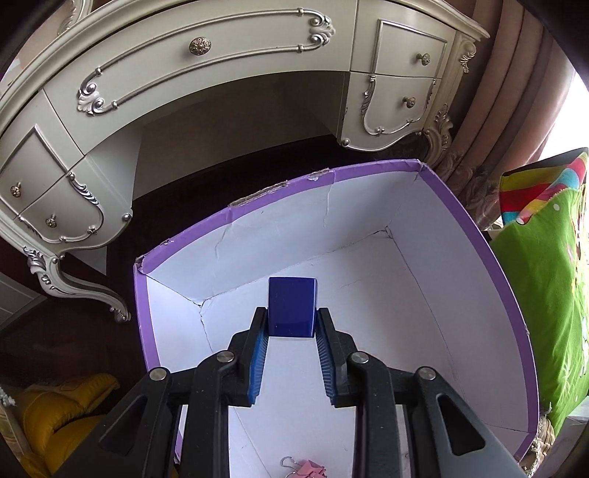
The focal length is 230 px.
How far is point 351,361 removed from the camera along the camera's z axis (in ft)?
0.248

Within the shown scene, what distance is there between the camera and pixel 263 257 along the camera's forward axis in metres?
0.208

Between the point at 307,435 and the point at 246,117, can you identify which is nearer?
the point at 307,435

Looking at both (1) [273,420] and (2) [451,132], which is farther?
(2) [451,132]

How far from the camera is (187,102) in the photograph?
0.562 meters

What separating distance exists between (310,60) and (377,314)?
1.179 ft

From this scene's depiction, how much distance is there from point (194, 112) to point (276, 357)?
779mm

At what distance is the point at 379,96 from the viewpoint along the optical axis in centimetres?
31.7

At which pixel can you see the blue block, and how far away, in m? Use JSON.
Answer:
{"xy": [291, 307], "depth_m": 0.100}

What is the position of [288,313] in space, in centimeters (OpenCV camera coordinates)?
(-0.1, 2.7, 9.9)

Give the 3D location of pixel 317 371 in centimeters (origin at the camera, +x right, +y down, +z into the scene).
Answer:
(2.6, 11.3, 19.9)

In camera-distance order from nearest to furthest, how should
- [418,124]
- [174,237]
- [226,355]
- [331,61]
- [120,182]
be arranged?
[226,355]
[174,237]
[331,61]
[120,182]
[418,124]

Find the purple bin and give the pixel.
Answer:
(489, 253)

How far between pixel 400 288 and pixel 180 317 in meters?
0.225

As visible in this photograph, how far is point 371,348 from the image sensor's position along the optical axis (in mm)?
206

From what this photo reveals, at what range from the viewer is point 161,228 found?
83.7 centimetres

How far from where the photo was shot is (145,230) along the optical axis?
0.830m

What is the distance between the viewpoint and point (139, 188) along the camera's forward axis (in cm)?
78.5

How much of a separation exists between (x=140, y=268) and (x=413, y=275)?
264 millimetres
